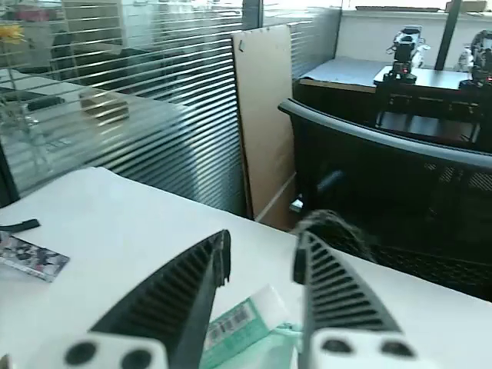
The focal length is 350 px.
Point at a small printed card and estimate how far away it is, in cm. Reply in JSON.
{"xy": [30, 257], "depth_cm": 48.1}
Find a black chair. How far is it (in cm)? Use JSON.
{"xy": [400, 191], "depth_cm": 53.0}
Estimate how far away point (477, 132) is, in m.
0.954
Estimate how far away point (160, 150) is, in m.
0.932
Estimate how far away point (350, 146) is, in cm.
50.6
